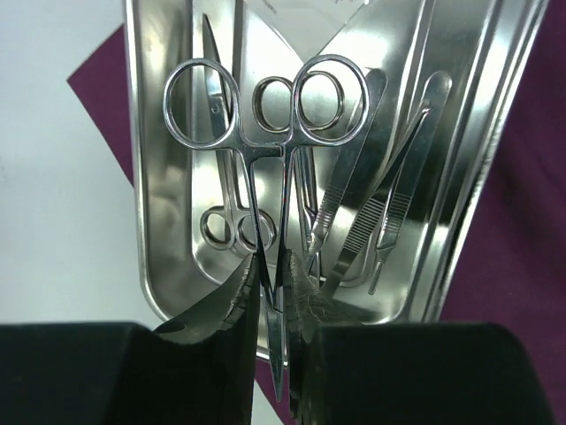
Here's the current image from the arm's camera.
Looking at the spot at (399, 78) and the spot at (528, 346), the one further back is the spot at (528, 346).
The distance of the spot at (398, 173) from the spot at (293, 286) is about 101 mm.
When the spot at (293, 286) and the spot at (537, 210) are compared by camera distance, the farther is the spot at (537, 210).
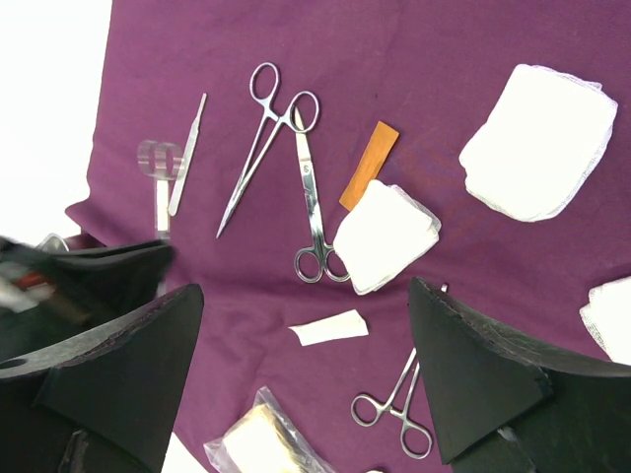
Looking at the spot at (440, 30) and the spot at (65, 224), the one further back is the spot at (65, 224).
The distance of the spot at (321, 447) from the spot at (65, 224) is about 414 mm.
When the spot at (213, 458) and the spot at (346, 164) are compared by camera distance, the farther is the spot at (213, 458).
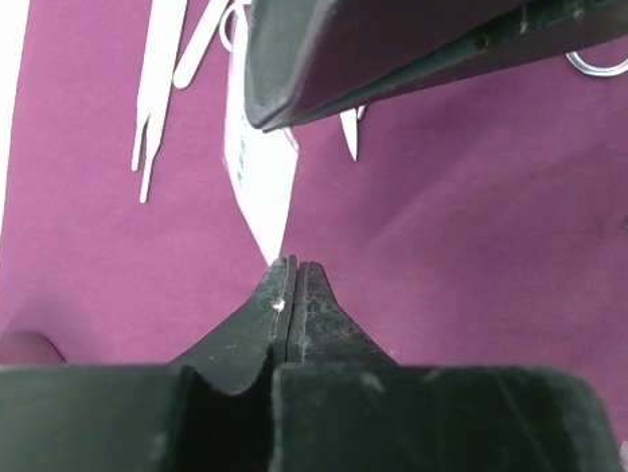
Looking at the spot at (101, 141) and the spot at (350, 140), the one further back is the spot at (101, 141).
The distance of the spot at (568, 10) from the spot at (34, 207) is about 292 mm.
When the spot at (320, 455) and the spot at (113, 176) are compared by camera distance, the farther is the spot at (113, 176).
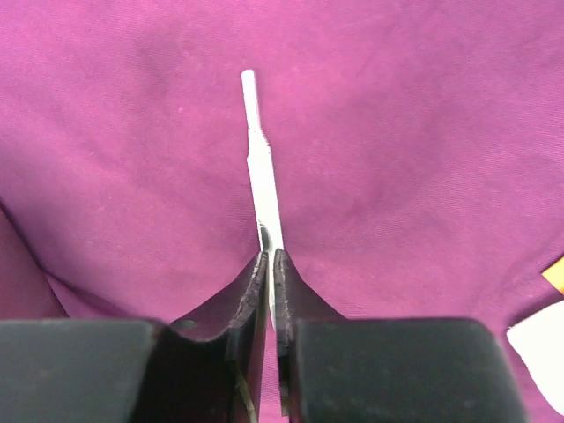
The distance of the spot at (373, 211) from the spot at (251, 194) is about 55 mm.
